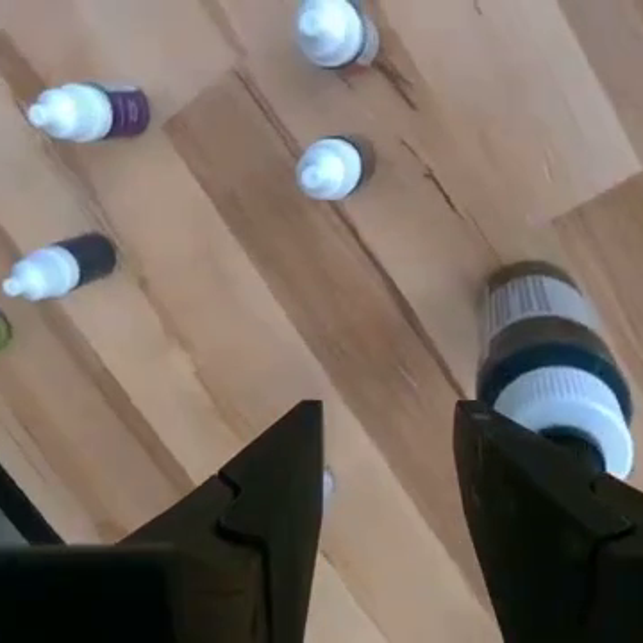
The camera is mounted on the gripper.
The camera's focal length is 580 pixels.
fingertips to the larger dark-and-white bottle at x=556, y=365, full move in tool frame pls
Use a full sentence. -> In the tool frame, the larger dark-and-white bottle at x=556, y=365 is offset from the fingertips by 4 cm right, 0 cm up and 2 cm forward.
